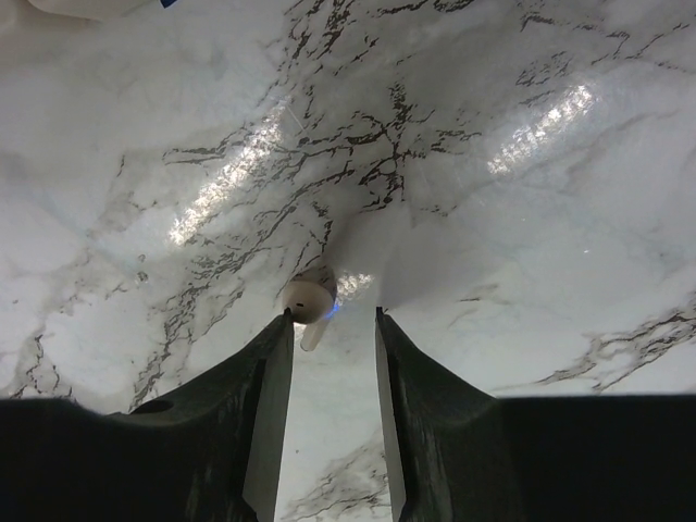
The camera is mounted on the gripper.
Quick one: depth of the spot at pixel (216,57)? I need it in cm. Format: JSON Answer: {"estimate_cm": 12.2}
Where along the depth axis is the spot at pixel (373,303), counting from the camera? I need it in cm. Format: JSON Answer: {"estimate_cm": 15.7}
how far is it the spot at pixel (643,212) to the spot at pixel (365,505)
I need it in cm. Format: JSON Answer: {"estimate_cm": 18.3}
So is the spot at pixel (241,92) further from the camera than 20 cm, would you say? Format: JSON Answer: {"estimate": false}
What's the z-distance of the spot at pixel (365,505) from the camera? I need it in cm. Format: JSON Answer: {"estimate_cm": 21.6}
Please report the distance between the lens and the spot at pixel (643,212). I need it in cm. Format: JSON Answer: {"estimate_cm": 13.2}
